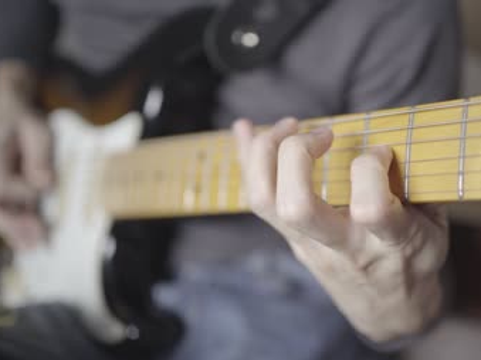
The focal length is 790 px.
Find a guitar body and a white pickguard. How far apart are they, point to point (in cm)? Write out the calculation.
Guitar body: at (75, 206), depth ≈ 63.7 cm
White pickguard: at (77, 226), depth ≈ 63.0 cm
Offset in the image plane ≈ 1.6 cm
Depth offset = 63.7 − 63.0 = 0.7 cm
Straight-line distance = √(offset in the image plane² + depth offset²) = √(1.6² + 0.7²) = 1.7 cm
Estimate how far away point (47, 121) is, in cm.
68.9
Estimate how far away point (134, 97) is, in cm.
58.9
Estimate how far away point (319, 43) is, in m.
0.523
